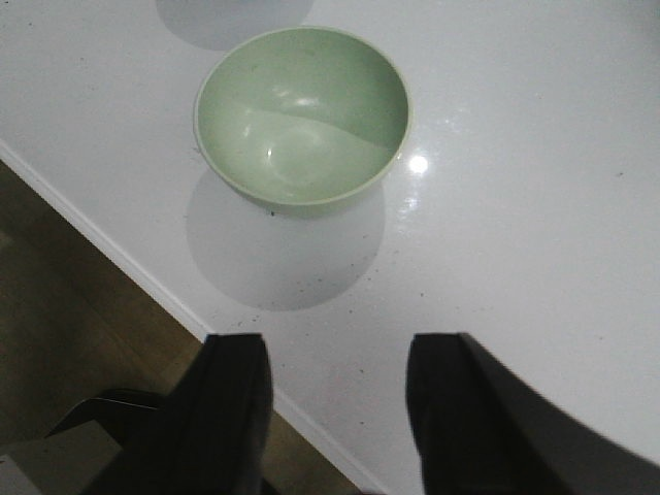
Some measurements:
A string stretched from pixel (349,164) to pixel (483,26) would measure 18.4 cm.
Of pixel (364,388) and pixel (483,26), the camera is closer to pixel (364,388).
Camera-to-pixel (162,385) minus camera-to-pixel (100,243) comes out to 71.0 cm.
